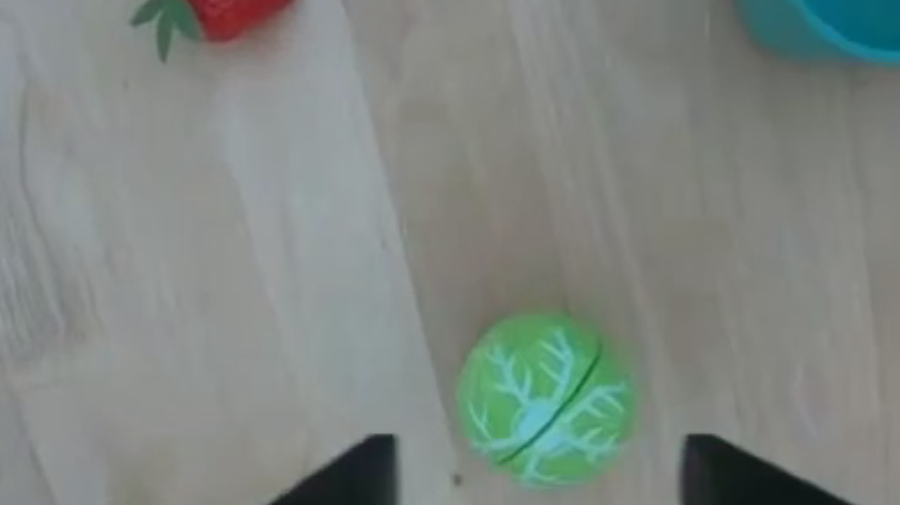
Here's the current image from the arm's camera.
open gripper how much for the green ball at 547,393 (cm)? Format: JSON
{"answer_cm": 5}
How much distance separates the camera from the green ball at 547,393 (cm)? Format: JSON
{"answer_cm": 20}
